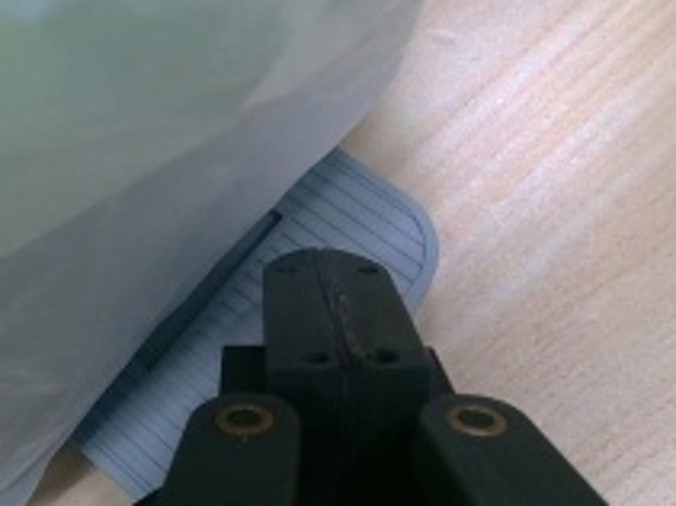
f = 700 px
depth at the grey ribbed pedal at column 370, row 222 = 13 centimeters
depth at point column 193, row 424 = 7 centimeters
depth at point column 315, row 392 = 7 centimeters
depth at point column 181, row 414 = 10 centimeters
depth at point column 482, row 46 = 15 centimeters
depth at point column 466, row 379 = 12 centimeters
